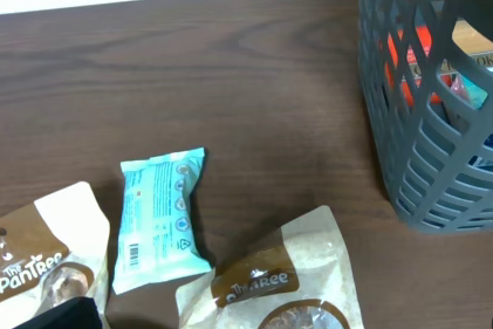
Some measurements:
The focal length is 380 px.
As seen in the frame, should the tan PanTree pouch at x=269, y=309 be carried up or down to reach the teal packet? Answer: up
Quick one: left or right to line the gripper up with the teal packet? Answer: left
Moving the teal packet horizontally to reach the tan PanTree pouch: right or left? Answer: right
